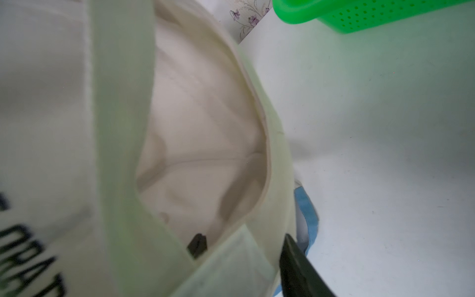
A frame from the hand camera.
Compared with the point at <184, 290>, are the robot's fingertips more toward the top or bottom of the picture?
Top.
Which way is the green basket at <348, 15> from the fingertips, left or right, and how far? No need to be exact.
12 centimeters to the right.
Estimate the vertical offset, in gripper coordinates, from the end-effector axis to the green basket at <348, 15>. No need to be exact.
13 centimeters up.
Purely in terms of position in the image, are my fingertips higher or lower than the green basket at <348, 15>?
Lower.
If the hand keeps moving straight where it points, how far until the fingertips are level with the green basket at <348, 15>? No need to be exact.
16 centimeters.
